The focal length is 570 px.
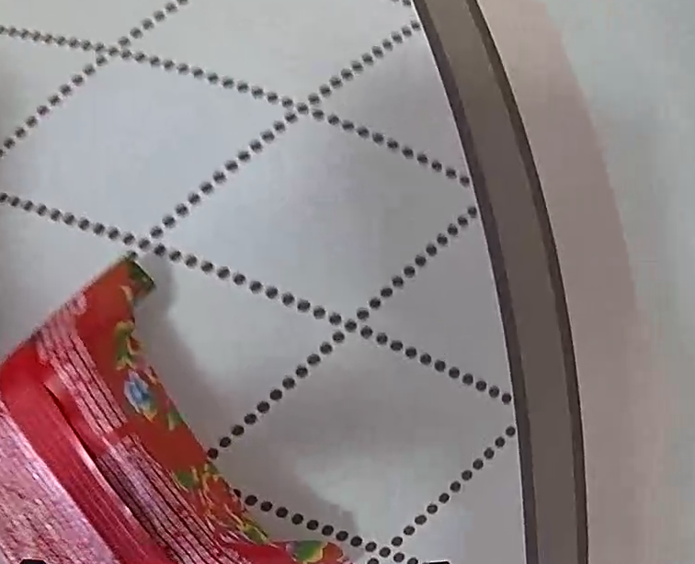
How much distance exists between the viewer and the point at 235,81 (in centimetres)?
18.6

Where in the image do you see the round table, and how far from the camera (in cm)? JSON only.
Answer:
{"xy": [423, 164], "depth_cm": 19.1}

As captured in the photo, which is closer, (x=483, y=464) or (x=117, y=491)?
(x=117, y=491)

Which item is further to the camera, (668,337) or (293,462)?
(668,337)

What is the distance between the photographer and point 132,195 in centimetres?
17.5

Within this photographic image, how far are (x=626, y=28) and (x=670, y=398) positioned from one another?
16.1 centimetres

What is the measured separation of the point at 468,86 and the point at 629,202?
7.6 centimetres

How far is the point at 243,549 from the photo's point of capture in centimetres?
15.8

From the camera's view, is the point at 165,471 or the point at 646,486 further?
the point at 646,486

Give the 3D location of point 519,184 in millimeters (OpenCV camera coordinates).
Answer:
(63, -37, 198)

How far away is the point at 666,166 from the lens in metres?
0.212

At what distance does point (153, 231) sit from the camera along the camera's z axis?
174 mm

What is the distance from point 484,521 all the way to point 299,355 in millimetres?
86

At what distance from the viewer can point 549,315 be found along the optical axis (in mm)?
193

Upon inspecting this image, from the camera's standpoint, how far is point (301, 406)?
6.86 inches

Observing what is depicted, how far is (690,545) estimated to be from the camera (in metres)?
0.195

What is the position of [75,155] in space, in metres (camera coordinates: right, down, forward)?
(-0.088, -0.047, 0.174)

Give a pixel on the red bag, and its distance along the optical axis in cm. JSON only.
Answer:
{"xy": [129, 477], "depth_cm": 15.1}

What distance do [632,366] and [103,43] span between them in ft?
0.739
